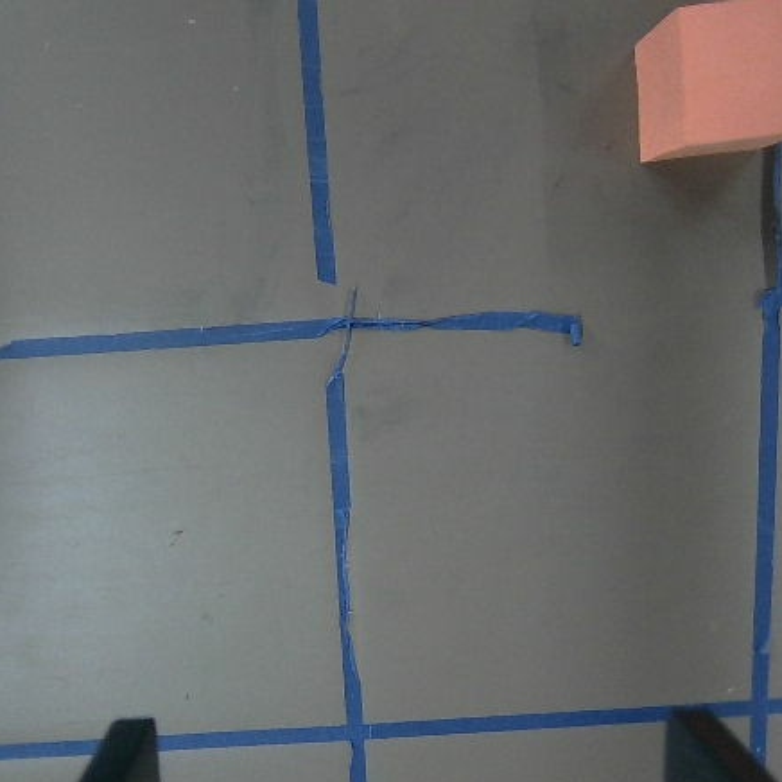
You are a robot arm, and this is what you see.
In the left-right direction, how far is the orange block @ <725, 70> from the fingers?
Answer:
Right 15.6 centimetres
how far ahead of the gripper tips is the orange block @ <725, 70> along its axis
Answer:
23.3 centimetres
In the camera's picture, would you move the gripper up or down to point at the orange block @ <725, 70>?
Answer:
Up
